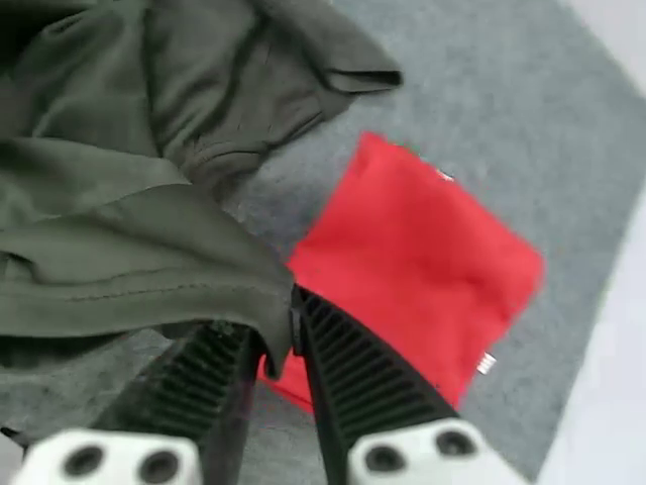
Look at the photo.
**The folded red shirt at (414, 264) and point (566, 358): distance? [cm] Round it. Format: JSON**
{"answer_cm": 30}

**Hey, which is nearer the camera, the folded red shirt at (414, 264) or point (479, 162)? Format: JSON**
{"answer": "folded red shirt at (414, 264)"}

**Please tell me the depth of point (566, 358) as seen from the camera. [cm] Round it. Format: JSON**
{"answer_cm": 49}

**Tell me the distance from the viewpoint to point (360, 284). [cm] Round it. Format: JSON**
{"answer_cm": 29}

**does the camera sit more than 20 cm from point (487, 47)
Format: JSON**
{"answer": true}

